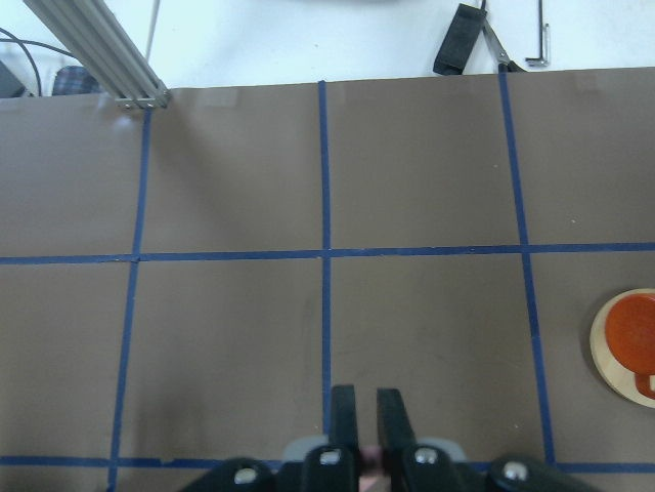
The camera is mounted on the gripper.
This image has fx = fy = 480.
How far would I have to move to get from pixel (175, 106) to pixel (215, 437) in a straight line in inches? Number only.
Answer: 16.9
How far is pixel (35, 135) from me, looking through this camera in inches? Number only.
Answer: 25.8
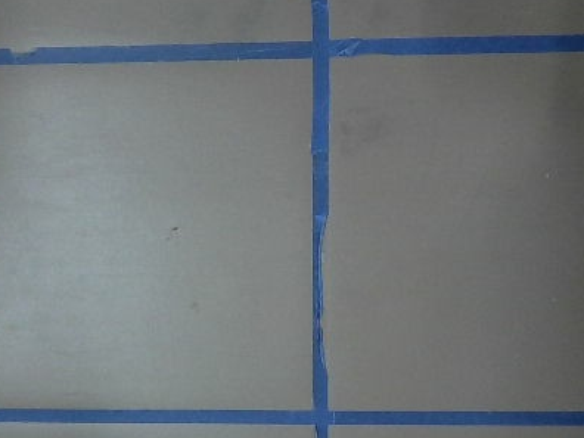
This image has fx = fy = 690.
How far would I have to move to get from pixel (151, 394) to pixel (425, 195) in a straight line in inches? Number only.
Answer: 8.9
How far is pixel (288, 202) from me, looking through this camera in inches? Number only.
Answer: 17.0
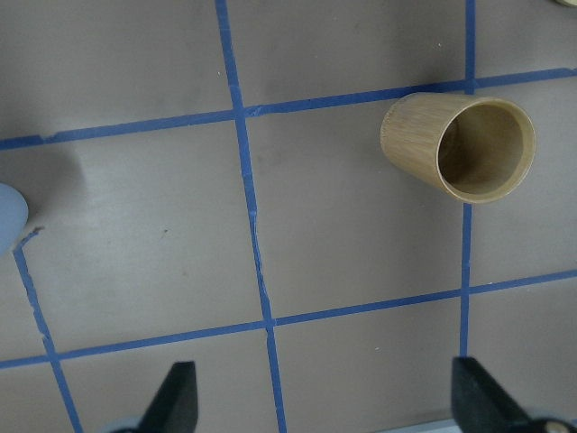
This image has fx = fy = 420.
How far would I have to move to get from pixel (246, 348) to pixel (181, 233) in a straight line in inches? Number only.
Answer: 6.3
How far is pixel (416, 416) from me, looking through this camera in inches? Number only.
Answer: 22.0
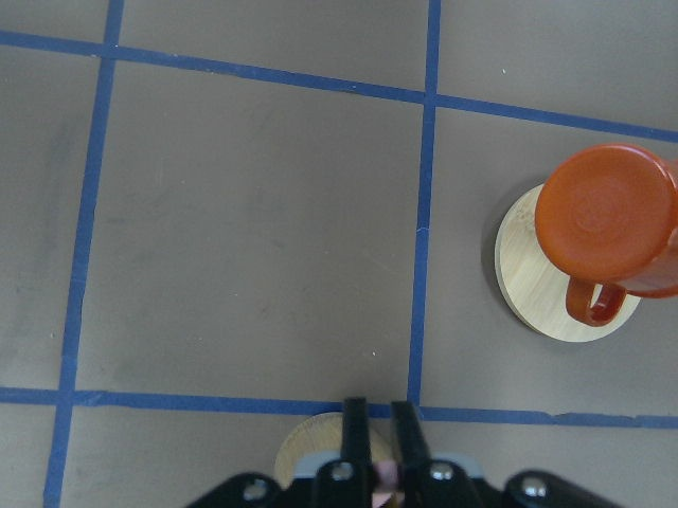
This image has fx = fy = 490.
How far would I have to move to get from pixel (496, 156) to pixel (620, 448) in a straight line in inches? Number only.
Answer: 9.8
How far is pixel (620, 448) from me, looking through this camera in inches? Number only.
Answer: 15.2
